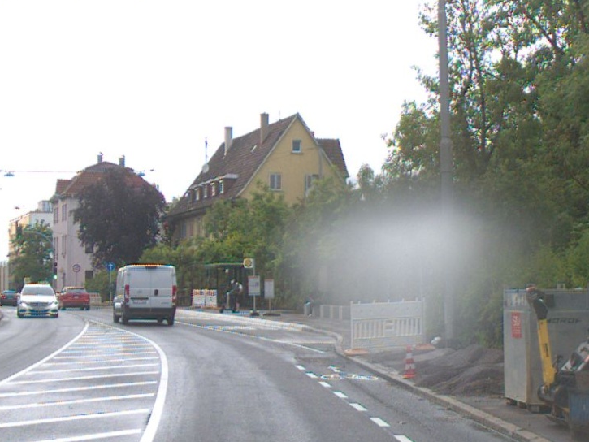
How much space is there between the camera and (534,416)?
48.8 feet

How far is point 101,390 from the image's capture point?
1966cm

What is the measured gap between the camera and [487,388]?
18.2 metres

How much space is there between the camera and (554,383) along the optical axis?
13.8 meters

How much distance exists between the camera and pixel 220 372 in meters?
23.4

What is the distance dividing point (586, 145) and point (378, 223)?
2164 cm

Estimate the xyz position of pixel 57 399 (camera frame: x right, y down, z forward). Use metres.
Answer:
(-3.21, 2.31, 17.75)

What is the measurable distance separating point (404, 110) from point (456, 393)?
27938mm

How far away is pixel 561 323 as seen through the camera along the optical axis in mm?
15384

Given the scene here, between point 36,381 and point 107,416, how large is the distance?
5.71 metres

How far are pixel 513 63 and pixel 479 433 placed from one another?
27244mm

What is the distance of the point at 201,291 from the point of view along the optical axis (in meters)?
79.7

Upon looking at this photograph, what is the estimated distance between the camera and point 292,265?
244ft

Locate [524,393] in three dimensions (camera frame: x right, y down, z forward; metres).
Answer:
(2.79, 2.00, 15.82)

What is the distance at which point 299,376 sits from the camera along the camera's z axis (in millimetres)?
22787

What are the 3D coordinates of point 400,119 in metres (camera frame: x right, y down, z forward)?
(3.64, -3.31, 45.22)
